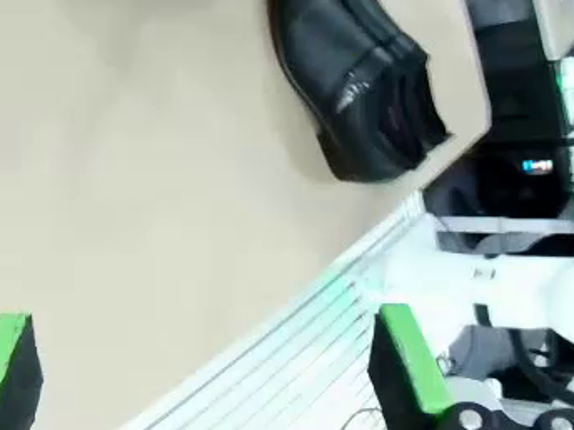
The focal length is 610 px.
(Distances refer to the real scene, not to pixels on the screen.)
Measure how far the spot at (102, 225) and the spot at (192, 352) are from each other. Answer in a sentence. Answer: I'd say 149 millimetres.
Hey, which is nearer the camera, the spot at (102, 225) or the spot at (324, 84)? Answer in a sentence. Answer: It's the spot at (102, 225).
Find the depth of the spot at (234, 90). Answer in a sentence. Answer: Its depth is about 568 millimetres.
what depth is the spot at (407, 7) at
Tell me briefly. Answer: Approximately 807 millimetres.
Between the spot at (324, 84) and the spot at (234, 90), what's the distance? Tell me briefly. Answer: Around 96 millimetres.
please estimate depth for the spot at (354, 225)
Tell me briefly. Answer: Depth: 713 millimetres.
